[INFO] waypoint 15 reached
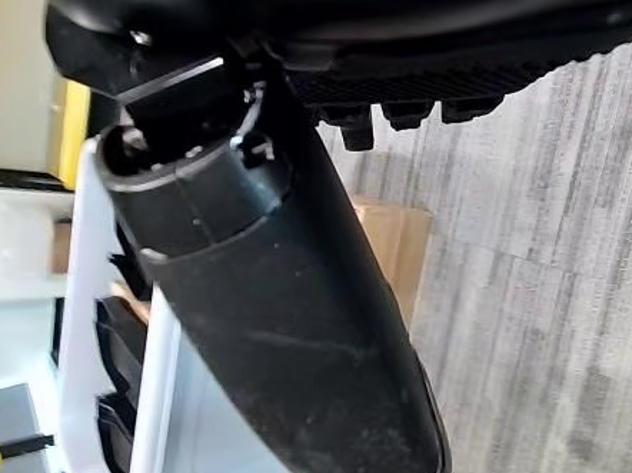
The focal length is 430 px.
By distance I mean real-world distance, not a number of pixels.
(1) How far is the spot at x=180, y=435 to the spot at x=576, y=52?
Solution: They're about 54.2 centimeters apart.
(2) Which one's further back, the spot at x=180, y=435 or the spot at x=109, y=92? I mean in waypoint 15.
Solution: the spot at x=180, y=435
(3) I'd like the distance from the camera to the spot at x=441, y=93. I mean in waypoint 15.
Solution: The camera is 7.0 centimeters from the spot at x=441, y=93.
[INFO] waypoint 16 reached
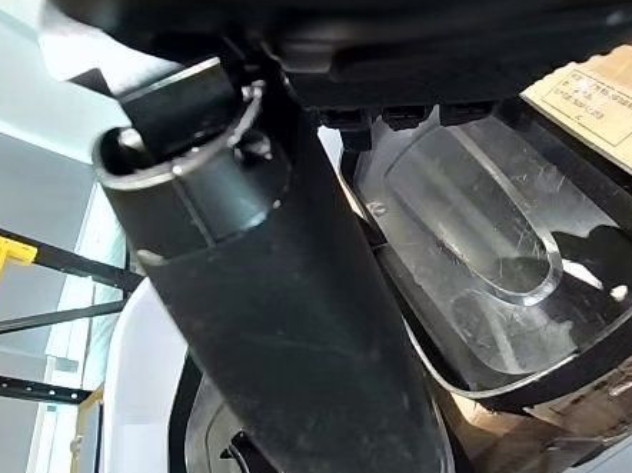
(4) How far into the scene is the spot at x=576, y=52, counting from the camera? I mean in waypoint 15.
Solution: Approximately 5.8 centimeters.
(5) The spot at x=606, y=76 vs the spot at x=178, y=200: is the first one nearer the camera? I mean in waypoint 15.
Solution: nope
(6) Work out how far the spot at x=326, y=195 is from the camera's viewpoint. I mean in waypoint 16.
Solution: About 7.2 centimeters.
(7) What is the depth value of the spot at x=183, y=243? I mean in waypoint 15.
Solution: Looks like 6.7 centimeters.
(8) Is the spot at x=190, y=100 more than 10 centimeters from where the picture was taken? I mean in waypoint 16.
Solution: nope
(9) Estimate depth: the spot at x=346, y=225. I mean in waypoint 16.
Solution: Around 7.7 centimeters.
